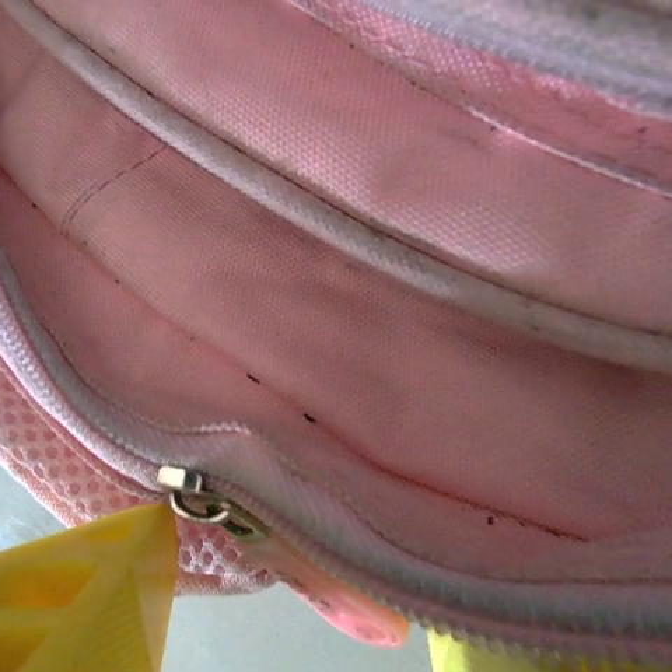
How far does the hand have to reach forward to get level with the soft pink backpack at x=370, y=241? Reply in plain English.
Along the tool axis, the soft pink backpack at x=370, y=241 sits beyond the tool tip by 1.0cm.

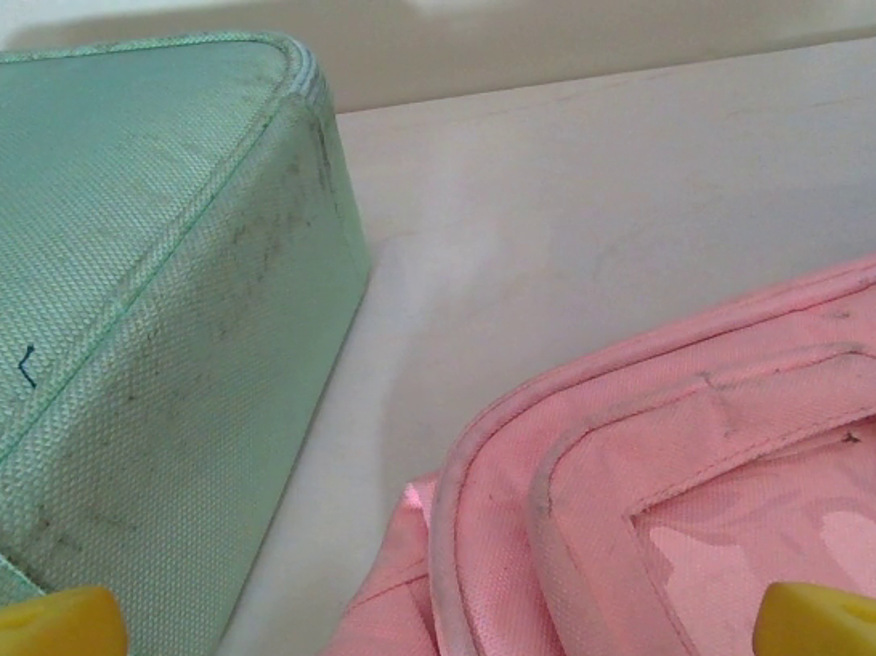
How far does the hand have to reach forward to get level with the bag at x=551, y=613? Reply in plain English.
Along the tool axis, the bag at x=551, y=613 sits beyond the tool tip by 1.7cm.

